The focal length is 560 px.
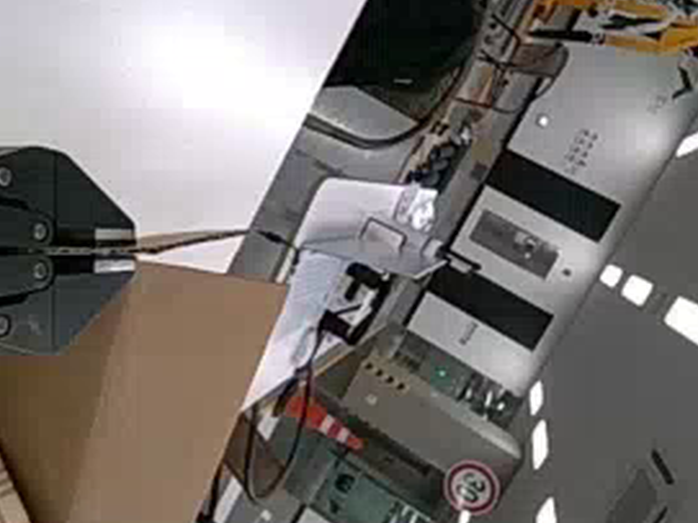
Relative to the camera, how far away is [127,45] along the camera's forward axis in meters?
0.33

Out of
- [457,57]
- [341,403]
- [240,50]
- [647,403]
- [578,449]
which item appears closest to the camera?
[240,50]

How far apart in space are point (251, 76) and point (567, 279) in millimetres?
10261

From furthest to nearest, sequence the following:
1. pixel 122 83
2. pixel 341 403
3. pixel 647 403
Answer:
pixel 341 403, pixel 647 403, pixel 122 83

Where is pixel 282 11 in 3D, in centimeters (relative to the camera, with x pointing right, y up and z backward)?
(-5.3, 19.7, -43.3)

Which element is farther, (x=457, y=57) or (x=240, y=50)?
(x=457, y=57)

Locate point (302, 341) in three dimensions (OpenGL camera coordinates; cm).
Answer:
(-12.1, -20.8, -146.4)

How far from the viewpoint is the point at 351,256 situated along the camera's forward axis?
1.11 meters

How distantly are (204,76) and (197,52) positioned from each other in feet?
0.07

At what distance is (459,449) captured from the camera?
313.47 inches

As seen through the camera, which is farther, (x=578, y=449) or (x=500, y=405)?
(x=500, y=405)

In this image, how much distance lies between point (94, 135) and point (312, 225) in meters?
0.77

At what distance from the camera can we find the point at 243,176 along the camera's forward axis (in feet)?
1.70

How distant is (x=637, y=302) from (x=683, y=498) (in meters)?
3.76

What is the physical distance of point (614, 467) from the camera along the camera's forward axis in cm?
465.3

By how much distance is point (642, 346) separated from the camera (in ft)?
18.56

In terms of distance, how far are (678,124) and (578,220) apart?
2240 mm

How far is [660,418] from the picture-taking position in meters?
4.34

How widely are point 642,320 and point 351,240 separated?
582.3 cm

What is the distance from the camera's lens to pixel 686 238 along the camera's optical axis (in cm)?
631.1

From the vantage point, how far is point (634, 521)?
377.5cm

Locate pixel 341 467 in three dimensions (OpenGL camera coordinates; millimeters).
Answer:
(-173, -4700, -12790)

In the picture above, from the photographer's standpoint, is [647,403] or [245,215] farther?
[647,403]
